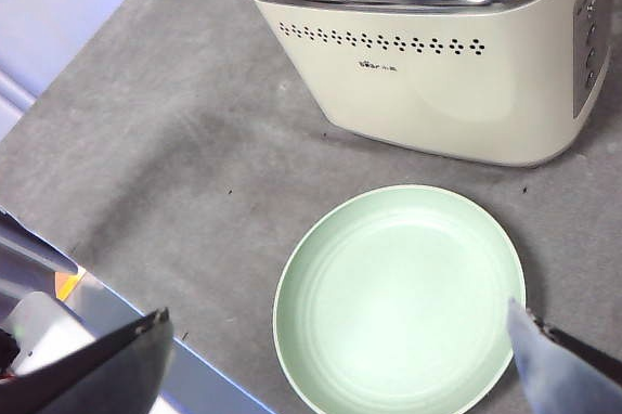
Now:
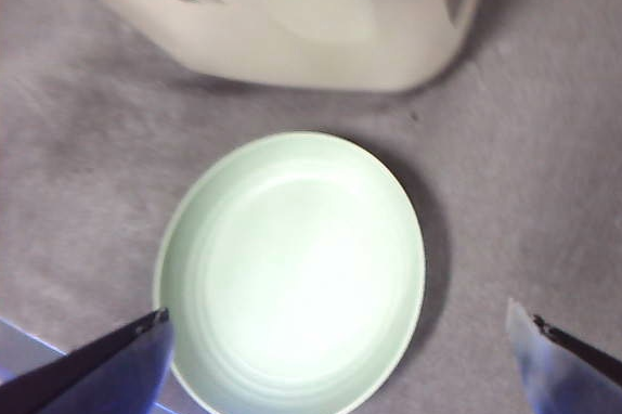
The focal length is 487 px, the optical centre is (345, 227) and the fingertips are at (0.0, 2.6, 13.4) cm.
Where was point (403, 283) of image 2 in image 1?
[499, 327]
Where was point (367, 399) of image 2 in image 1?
out of view
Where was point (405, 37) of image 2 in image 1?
[536, 121]
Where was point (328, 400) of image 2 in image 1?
out of view
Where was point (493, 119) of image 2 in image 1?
[597, 203]
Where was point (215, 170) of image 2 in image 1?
[340, 207]
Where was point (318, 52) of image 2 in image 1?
[457, 123]
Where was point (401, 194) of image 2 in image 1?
[509, 249]
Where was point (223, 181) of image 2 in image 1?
[346, 217]
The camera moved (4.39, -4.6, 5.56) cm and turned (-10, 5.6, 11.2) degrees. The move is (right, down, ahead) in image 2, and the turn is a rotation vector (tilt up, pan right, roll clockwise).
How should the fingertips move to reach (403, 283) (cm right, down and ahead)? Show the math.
Same point in image 1: (499, 327)
Lens distortion: small
With the camera's turn undone = (499, 327) rotated by (10, -5.6, -11.2) degrees = (454, 214)
Parallax in y = 214 - 283 = -69 px
Pixels from centre = 214 - 227 = -13 px
Depth = (focal length * move down - pixels from centre * move ahead) / parallax = (487 * (-4.6) - (-13) * 5.56) / (-69) = (-2240.2 - (-72.28)) / (-69) = -2167.92 / (-69) = 31.4 cm
Right of the camera = (x - centre x) * depth / focal length = (403 - 345) * 31.4 / 487 = 3.7 cm
Down from the camera = (y - centre y) * depth / focal length = (283 - 227) * 31.4 / 487 = 3.6 cm
From the fingertips = (right, down, depth) - fingertips = (3.7, 3.6, 31.4) - (0.0, 2.6, 13.4) = (3.7, 1.0, 18.0) cm
Is that point where the fingertips would close? no
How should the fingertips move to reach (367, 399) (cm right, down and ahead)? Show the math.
Same point in image 1: out of view, so can't triangulate
Estimated depth ~ 31.1 cm
Right of the camera = (x - centre x) * depth / focal length = (367 - 345) * 31.1 / 487 = 1.4 cm
Down from the camera = (y - centre y) * depth / focal length = (399 - 227) * 31.1 / 487 = 11.0 cm
From the fingertips = (right, down, depth) - fingertips = (1.4, 11.0, 31.1) - (0.0, 2.6, 13.4) = (1.4, 8.4, 17.7) cm
Is that point where the fingertips would close? no
